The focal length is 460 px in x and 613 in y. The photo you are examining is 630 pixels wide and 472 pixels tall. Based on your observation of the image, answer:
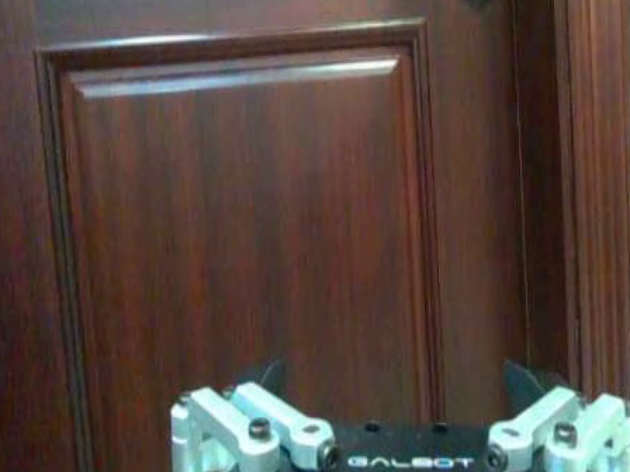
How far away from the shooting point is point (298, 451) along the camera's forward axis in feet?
0.419

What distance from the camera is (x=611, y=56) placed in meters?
0.424

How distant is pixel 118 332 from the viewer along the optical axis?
54.8cm

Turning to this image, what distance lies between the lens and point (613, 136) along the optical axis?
0.428 meters

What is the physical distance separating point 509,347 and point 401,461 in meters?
0.489

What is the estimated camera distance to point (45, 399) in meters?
0.549

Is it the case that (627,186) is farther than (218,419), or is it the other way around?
(627,186)

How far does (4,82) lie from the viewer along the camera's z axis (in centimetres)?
52.7

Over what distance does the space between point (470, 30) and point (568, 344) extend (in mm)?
297

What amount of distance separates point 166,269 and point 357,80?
0.274 metres

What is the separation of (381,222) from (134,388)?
318 mm

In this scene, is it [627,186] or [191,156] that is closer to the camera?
[627,186]

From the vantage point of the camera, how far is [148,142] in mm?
536

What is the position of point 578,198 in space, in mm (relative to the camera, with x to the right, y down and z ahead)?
(271, -29, 439)

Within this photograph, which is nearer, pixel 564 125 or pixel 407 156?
pixel 564 125

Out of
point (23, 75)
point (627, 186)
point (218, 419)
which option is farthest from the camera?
point (23, 75)

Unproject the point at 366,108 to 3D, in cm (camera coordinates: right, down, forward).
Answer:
(6.2, -11.4, 53.9)

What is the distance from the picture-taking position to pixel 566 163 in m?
0.448

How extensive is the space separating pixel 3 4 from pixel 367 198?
419 mm

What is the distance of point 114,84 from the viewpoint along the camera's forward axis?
0.531m

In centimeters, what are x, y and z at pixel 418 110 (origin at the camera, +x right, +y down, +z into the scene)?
(12.6, -11.5, 54.0)

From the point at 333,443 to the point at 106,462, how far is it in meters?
0.513

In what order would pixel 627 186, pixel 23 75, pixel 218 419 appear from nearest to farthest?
pixel 218 419 → pixel 627 186 → pixel 23 75
